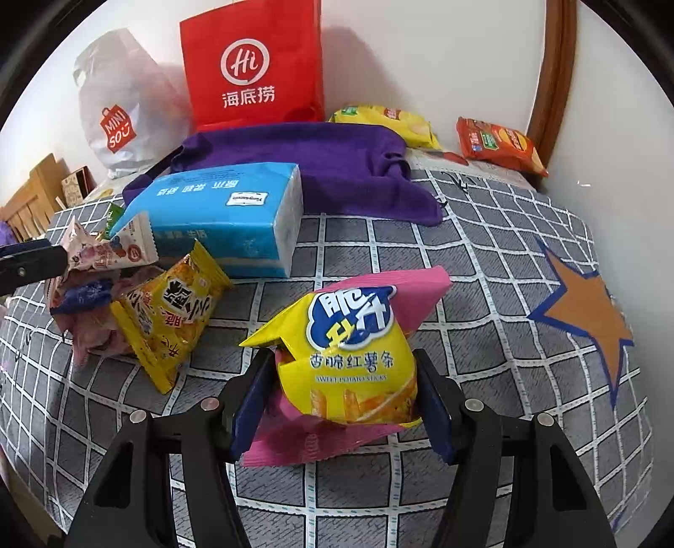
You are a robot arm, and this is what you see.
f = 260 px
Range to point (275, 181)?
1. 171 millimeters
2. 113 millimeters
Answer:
1.
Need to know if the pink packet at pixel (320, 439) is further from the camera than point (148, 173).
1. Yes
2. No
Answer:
2.
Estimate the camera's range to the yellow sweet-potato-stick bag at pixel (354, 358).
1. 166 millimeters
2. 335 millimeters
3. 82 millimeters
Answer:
3.
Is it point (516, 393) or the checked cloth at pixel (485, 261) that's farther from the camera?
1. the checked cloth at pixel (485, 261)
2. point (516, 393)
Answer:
1.
